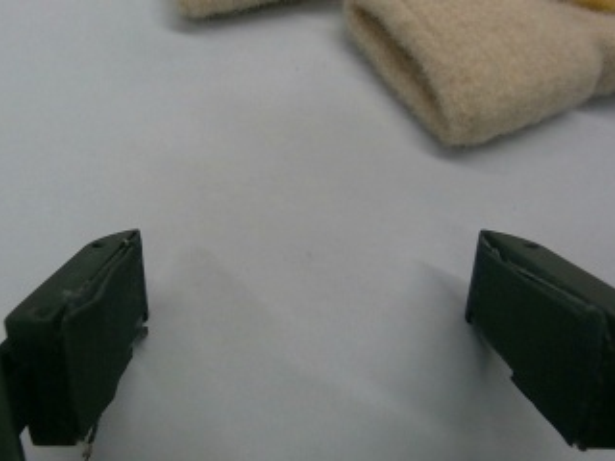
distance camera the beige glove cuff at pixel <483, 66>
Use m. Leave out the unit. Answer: 0.126
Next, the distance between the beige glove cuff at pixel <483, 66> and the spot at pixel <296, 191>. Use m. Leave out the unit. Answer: 0.066
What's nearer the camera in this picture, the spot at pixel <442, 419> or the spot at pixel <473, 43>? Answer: spot at pixel <442, 419>
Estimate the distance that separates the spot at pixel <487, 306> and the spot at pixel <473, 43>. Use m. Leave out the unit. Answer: 0.084
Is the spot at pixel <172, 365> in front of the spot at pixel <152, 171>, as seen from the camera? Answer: yep
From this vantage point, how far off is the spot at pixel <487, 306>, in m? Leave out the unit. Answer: 0.089
